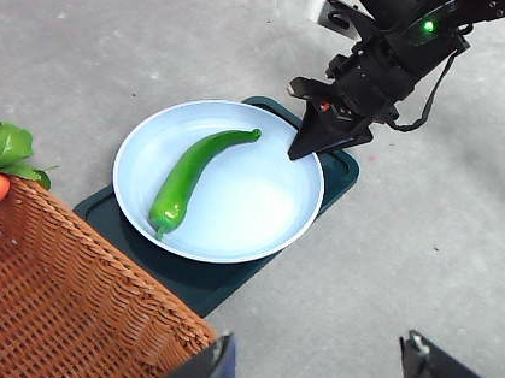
**So how far away from us is the pale blue plate in this picture (centimeters)? Just the number.**
55.9

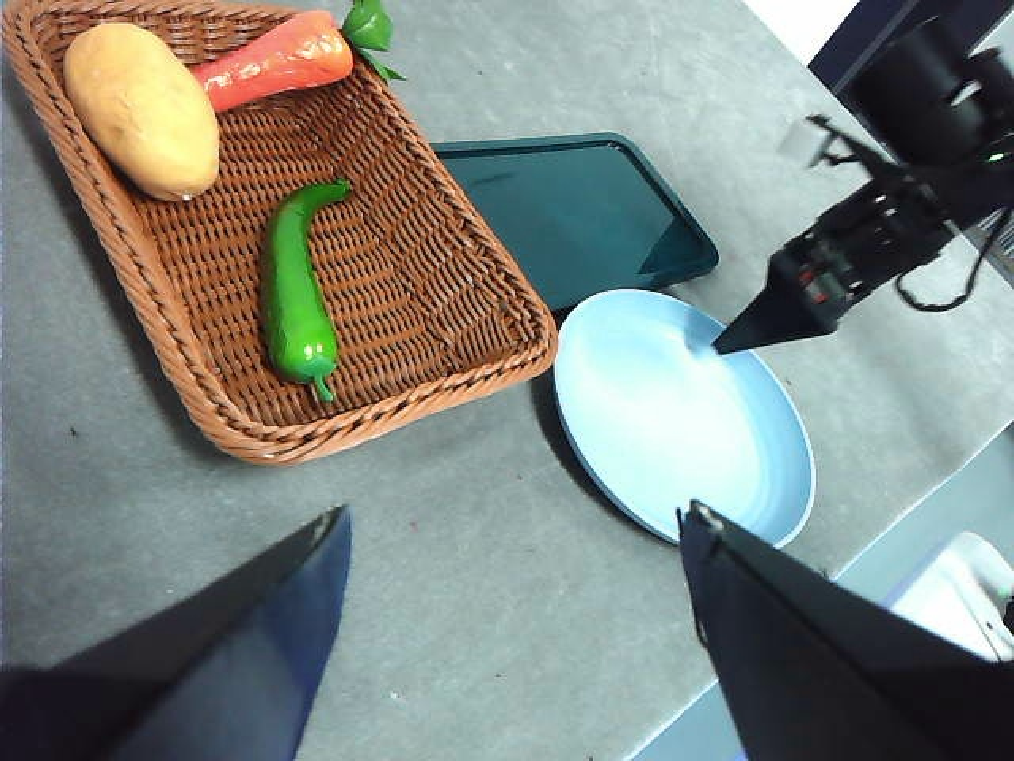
**So how far away from us is the brown wicker basket in this picture (centimeters)? Just the number.**
42.7

